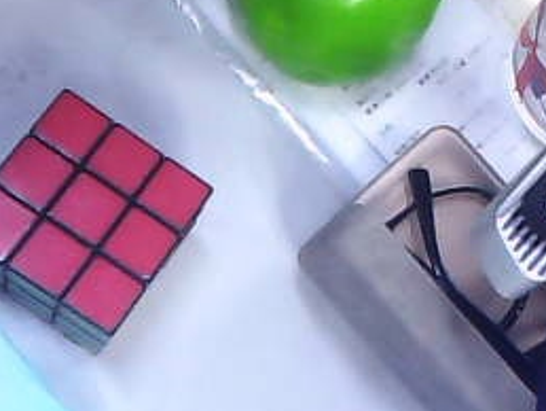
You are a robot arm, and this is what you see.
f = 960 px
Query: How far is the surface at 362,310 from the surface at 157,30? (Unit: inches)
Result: Approx. 5.3 in
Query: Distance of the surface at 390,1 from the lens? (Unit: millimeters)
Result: Approx. 332 mm
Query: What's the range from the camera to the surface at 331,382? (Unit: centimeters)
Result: Approx. 36.0 cm
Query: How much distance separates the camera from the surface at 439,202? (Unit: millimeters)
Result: Approx. 342 mm
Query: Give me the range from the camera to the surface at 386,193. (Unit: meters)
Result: Approx. 0.340 m
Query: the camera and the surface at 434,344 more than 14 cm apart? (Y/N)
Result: Y
